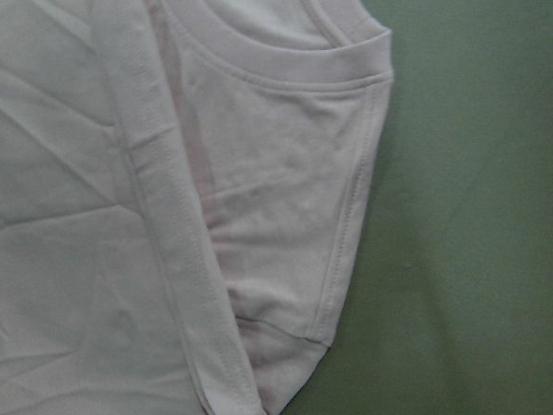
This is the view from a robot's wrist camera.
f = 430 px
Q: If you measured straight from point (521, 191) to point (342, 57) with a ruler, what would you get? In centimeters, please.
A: About 10.7 centimeters apart.
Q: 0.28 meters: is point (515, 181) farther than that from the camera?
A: No.
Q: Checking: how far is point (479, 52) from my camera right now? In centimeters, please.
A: Roughly 20.9 centimeters.
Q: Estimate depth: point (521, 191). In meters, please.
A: 0.206 meters.
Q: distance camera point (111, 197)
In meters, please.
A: Roughly 0.220 meters from the viewpoint.
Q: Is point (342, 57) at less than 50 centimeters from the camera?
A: Yes.
